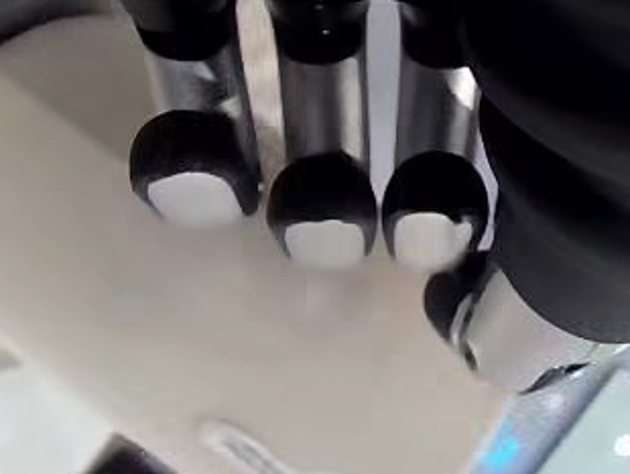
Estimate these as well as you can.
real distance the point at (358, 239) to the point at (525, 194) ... 0.050 m
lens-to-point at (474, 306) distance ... 0.106 m
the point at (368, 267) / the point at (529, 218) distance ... 0.071 m
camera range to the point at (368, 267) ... 0.142 m
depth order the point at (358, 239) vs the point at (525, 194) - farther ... The point at (358, 239)
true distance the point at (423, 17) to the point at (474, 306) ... 0.048 m
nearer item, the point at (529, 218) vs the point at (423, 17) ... The point at (529, 218)
